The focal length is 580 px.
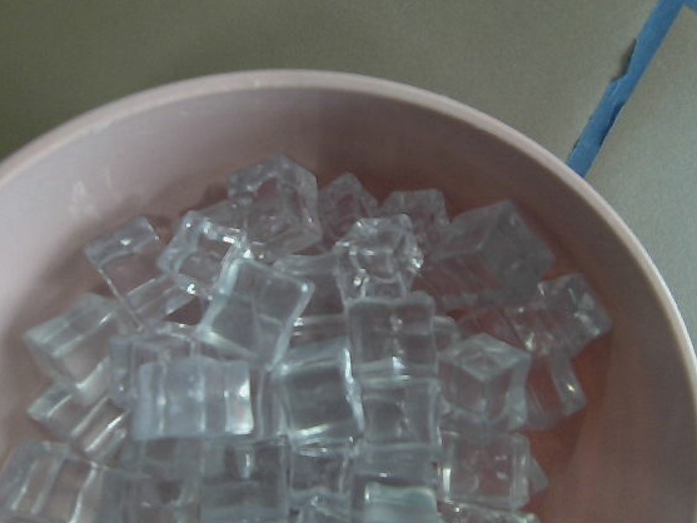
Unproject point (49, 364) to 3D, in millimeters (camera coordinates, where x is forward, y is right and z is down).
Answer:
(170, -87, 30)

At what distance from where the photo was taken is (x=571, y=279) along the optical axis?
0.526 ft

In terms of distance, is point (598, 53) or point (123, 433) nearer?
point (123, 433)

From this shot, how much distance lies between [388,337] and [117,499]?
97 millimetres

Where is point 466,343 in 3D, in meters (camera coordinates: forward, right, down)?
(0.176, 0.036, 0.025)

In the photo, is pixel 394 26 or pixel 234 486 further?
pixel 394 26

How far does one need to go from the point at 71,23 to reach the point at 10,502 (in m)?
0.160

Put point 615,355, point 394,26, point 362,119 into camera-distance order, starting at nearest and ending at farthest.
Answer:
1. point 362,119
2. point 615,355
3. point 394,26

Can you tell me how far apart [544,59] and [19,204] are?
0.633ft

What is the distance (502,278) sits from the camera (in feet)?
0.524

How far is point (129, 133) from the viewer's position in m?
0.125

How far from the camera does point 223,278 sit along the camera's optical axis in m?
0.157

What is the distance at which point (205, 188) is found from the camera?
0.579 ft

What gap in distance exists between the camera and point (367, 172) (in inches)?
6.97

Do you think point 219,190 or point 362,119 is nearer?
point 362,119

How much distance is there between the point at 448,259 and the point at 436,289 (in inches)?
0.40

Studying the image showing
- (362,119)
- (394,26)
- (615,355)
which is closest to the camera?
(362,119)

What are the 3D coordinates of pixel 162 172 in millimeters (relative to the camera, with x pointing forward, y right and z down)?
(157, -51, -24)

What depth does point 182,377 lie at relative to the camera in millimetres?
155

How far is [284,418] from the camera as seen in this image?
0.542ft

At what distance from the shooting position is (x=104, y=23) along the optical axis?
8.20 inches

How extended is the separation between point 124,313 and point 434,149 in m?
0.104

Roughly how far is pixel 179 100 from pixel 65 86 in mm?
117
